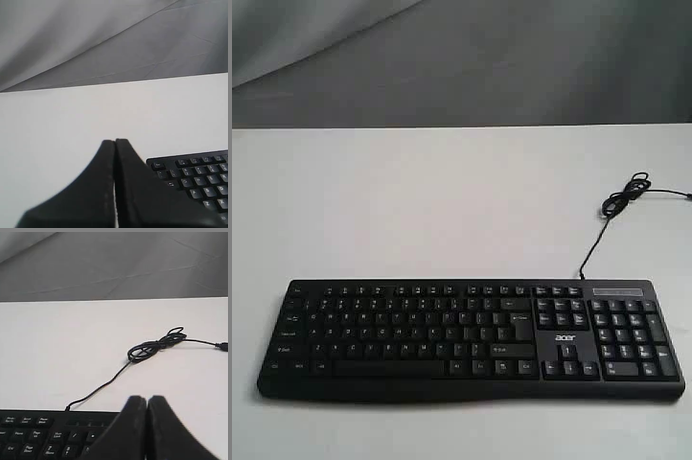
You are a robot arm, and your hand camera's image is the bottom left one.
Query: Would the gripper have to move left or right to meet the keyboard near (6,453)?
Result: Left, as far as I can tell.
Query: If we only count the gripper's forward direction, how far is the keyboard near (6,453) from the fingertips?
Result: About 17.0 centimetres, forward only.
